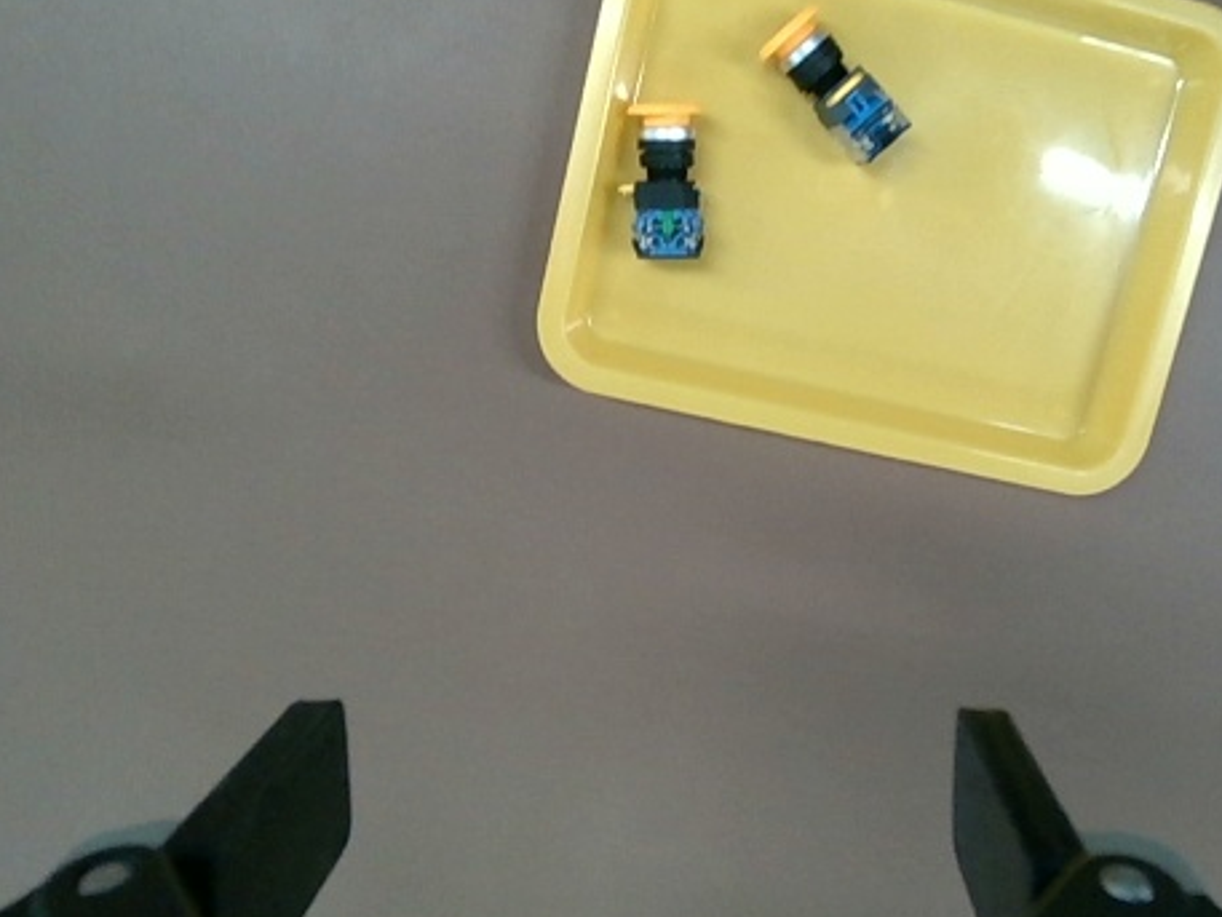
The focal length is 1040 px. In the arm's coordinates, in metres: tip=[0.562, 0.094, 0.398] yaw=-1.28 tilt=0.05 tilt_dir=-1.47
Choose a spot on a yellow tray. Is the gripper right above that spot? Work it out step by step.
Yellow tray: at (963, 303)
Going straight down, the gripper lands at: (664, 377)
Gap right in the picture: about 0.164 m
Gap up in the picture: about 0.035 m
Picture right, in the arm's axes = (cos(yaw), sin(yaw)) = (cos(-1.28), sin(-1.28)) = (0.287, -0.958)
Picture up, in the arm's axes = (-sin(yaw), cos(yaw)) = (0.958, 0.287)
Move = gap right * picture right + gap up * picture up = 0.164 * (0.287, -0.958) + 0.035 * (0.958, 0.287) = (0.081, -0.147) m
Target = tip + move = (0.562, 0.094) + (0.081, -0.147) = (0.643, -0.053) m
Length of the move = sqrt(0.081^2 + (-0.147)^2) = 0.168 m
Lined up (within 0.02 m)? 0.168 >= 0.02, so no
